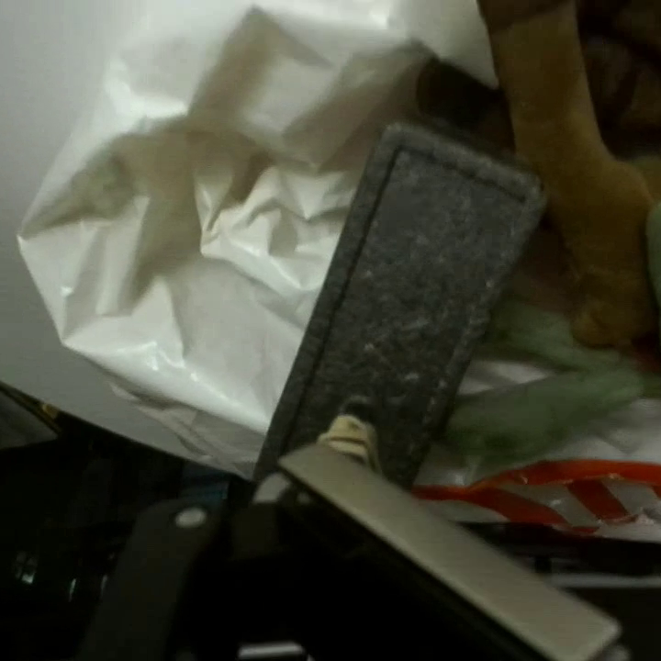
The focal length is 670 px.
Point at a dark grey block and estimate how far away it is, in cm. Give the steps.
Pixel: (448, 205)
Opposite edges: (321, 294), (472, 355)
Size in the image = sqrt((472 - 321)^2 + (355 - 294)^2) = 163 px
True size: about 4.6 cm
Depth = focal length * true size / size in the image = 670 * 4.6 / 163 = 18.9 cm
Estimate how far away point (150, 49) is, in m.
0.171
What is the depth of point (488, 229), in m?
0.179
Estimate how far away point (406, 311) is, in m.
0.188
